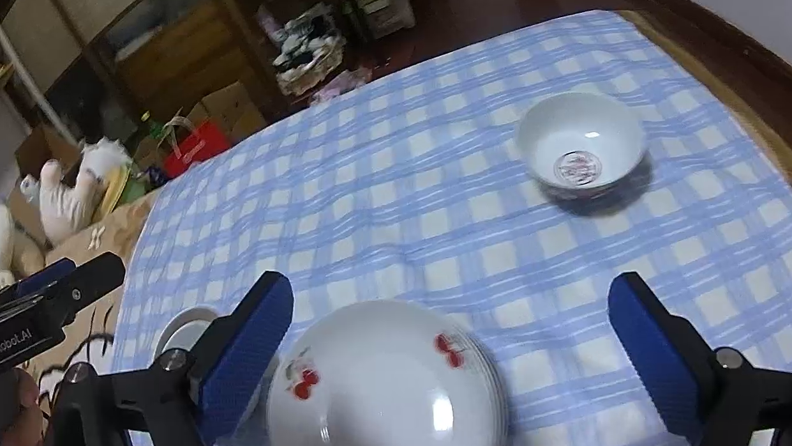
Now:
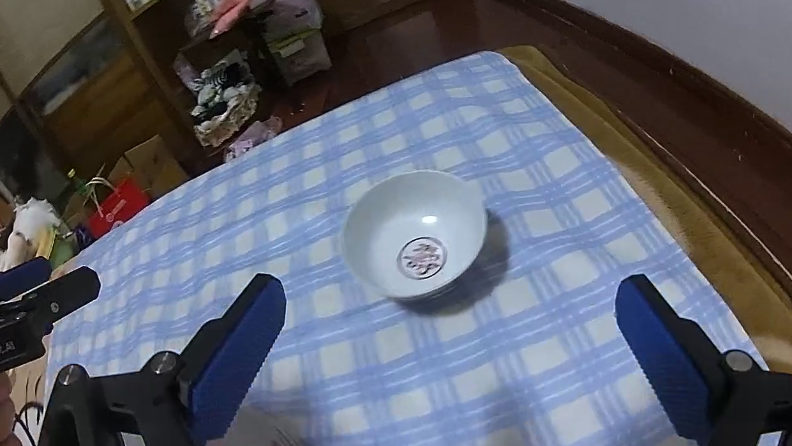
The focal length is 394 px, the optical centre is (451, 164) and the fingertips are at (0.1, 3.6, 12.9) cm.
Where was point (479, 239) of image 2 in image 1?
[635, 153]
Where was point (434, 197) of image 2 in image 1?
[595, 116]
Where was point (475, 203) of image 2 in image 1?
[631, 123]
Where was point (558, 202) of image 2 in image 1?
[685, 133]
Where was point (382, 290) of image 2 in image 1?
[552, 188]
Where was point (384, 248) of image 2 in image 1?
[544, 158]
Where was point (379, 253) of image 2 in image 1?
[540, 161]
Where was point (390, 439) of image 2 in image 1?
[559, 327]
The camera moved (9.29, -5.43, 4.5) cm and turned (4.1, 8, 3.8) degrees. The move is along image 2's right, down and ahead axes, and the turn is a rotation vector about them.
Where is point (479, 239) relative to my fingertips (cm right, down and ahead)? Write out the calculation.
Same point in image 1: (635, 153)
Lens distortion: too large to triangulate
Depth by eye: about 27.6 cm
Right of the camera: about 2.0 cm
Down from the camera: about 5.4 cm
From the fingertips = (right, down, depth) - fingertips = (2.0, 5.4, 27.6) - (0.1, 3.6, 12.9) = (1.9, 1.8, 14.7) cm
Between the fingers? no
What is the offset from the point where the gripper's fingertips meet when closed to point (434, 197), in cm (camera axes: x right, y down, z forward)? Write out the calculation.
Same point in image 1: (595, 116)
Lens distortion: small
Corrected for the turn = (595, 116) rotated by (-4.1, -8, -3.8) degrees = (532, 139)
Shift in x = 532 - 434 = 98 px
Pixels from centre = 532 - 451 = 81 px
Depth = (focal length * move right - pixels from centre * move ahead) / shift = (394 * 9.29 - 81 * 4.5) / 98 = (3660.26 - 364.5) / 98 = 3295.76 / 98 = 33.6 cm
Right of the camera = (x - centre x) * depth / focal length = (434 - 451) * 33.6 / 394 = -1.4 cm
Down from the camera = (y - centre y) * depth / focal length = (197 - 164) * 33.6 / 394 = 2.8 cm
From the fingertips = (right, down, depth) - fingertips = (-1.4, 2.8, 33.6) - (0.1, 3.6, 12.9) = (-1.5, -0.8, 20.7) cm
Between the fingers? no
